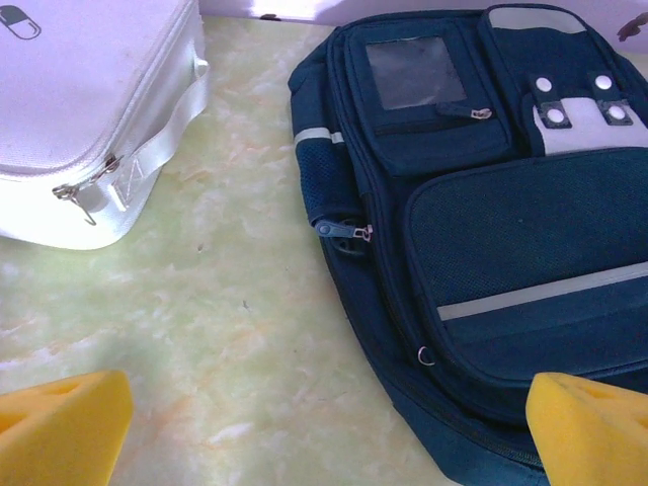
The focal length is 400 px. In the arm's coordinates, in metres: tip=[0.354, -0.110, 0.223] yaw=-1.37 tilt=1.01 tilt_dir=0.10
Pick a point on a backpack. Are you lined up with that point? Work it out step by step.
Backpack: pixel (486, 224)
Where the gripper would land if lowered straight down: (282, 425)
Offset right in the picture ≈ 0.135 m
Offset up in the picture ≈ 0.133 m
Picture right, in the arm's axes = (cos(yaw), sin(yaw)) = (cos(-1.37), sin(-1.37)) = (0.199, -0.980)
Picture up, in the arm's axes = (-sin(yaw), cos(yaw)) = (0.980, 0.199)
Move = offset right × picture right + offset up × picture up = 0.135 × (0.199, -0.980) + 0.133 × (0.980, 0.199) = (0.157, -0.106) m
Goal = tip + move = (0.354, -0.110) + (0.157, -0.106) = (0.511, -0.216) m
Length of the move = √(0.157² + (-0.106)²) = 0.189 m
Lined up (within 0.02 m)? 0.189 ≥ 0.02, so no
